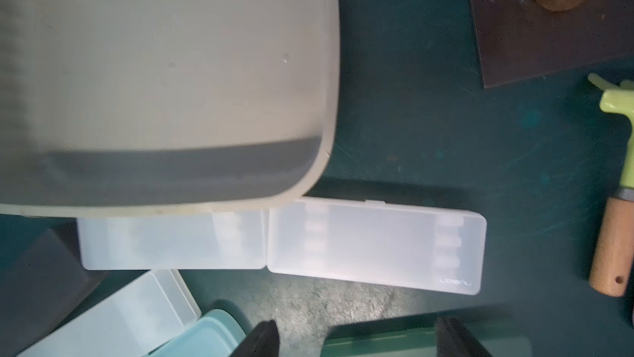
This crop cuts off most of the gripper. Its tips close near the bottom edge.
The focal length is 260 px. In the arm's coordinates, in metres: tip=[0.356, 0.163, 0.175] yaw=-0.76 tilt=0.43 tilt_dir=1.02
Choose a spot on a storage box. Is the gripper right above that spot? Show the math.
Storage box: pixel (376, 242)
Where the gripper would land: (371, 250)
Offset right in the image ≈ 0.004 m
Offset up in the image ≈ 0.007 m
Image right, in the arm's axes = (cos(yaw), sin(yaw)) = (cos(-0.76), sin(-0.76)) = (0.725, -0.689)
Image up, in the arm's axes = (-sin(yaw), cos(yaw)) = (0.689, 0.725)
Move = offset right · image right + offset up · image up = 0.004 · (0.725, -0.689) + 0.007 · (0.689, 0.725) = (0.008, 0.002) m
Target = tip + move = (0.356, 0.163) + (0.008, 0.002) = (0.364, 0.165) m
Length of the move = √(0.008² + 0.002²) = 0.008 m
Lined up (within 0.02 m)? 0.008 < 0.02, so yes
